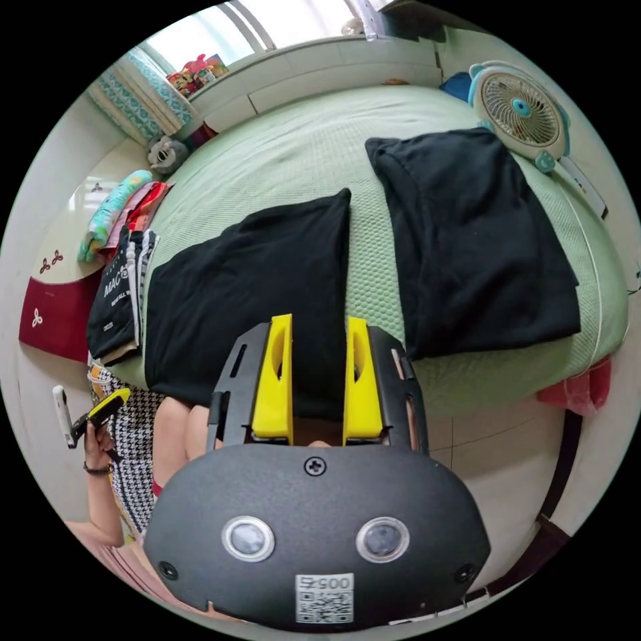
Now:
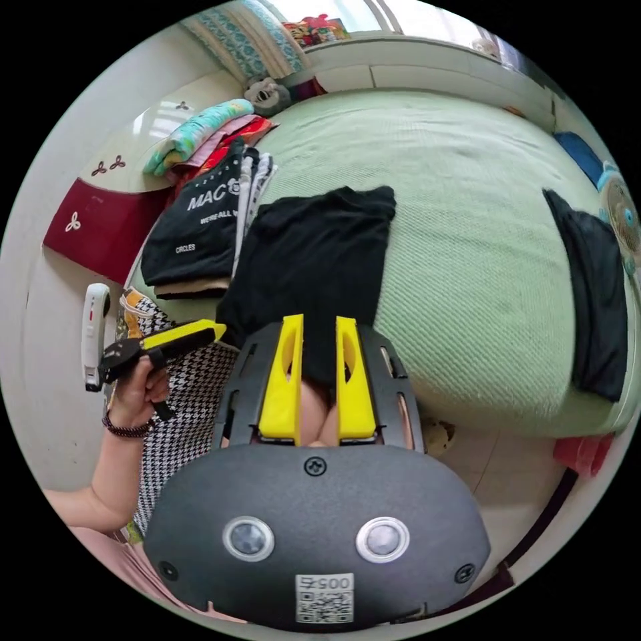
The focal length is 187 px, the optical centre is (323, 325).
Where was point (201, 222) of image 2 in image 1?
[112, 304]
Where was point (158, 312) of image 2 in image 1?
[113, 378]
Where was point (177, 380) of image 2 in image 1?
[144, 430]
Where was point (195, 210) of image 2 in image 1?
[108, 296]
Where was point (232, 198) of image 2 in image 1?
[124, 281]
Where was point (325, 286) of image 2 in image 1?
[171, 331]
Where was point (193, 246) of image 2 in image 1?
[112, 324]
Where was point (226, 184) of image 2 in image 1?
[119, 271]
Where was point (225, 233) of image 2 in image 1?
[125, 309]
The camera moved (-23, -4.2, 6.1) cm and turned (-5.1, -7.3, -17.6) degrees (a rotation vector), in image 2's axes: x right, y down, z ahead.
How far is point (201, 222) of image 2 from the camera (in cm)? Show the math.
Match in image 1: (112, 304)
Lens distortion: too large to triangulate
Estimated depth ≈ 28.5 cm
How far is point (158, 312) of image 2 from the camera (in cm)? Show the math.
Match in image 1: (113, 378)
Lens distortion: too large to triangulate
Estimated depth ≈ 44.4 cm
